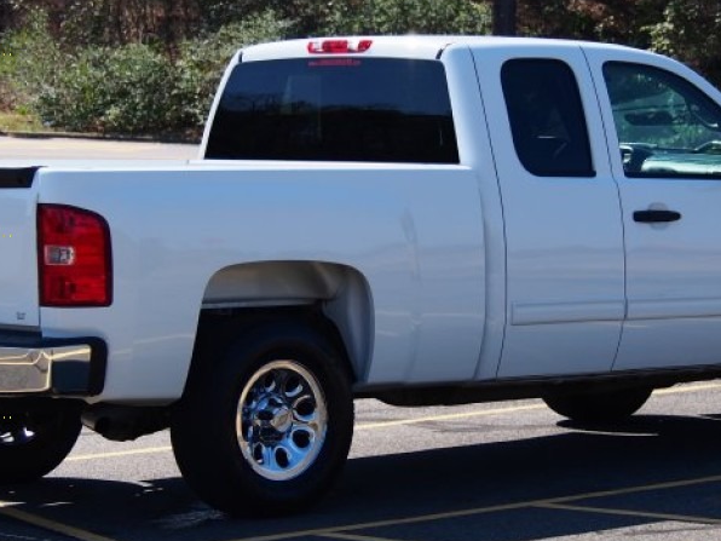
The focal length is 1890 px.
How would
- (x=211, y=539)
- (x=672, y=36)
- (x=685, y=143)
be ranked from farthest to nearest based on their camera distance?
(x=672, y=36)
(x=685, y=143)
(x=211, y=539)

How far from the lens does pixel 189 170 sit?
290 inches

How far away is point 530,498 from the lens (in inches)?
330

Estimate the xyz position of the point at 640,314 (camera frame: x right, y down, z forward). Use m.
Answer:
(1.29, 0.20, 8.67)

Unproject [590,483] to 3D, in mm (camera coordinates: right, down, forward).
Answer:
(1067, 986, 8724)

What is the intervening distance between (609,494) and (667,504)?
0.33 m

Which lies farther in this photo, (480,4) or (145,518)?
(480,4)

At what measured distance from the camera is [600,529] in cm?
767

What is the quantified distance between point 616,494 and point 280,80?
2543 mm

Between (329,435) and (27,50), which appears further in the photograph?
(27,50)

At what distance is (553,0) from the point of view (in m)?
33.2

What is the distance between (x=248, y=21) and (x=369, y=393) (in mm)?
25783

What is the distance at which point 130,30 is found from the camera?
37237 mm

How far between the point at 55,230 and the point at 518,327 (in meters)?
2.23

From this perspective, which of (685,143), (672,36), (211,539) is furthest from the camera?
(672,36)

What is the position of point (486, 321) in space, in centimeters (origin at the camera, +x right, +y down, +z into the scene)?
(55, 22, 818)

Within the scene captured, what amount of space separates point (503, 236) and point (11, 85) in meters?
30.8

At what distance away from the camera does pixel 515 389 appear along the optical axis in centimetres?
853

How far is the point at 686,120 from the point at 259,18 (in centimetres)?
2462

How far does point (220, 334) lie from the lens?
7.70m

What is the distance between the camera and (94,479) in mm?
8874

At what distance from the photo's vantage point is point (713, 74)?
31.0 m
